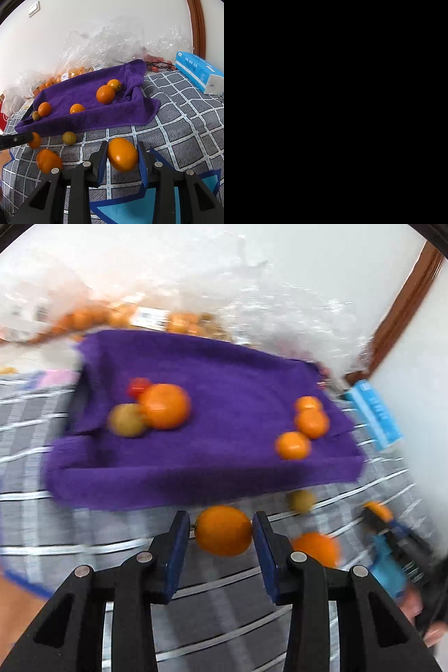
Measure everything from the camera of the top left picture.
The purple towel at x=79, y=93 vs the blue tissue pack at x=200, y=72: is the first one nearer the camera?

No

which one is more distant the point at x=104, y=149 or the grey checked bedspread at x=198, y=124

The grey checked bedspread at x=198, y=124 is deeper.

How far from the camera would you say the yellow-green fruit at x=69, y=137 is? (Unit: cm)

16 cm or so.

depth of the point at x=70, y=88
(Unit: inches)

It's about 13 in away.

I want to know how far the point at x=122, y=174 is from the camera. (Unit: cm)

It's 11 cm away.

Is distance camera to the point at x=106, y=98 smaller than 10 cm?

No

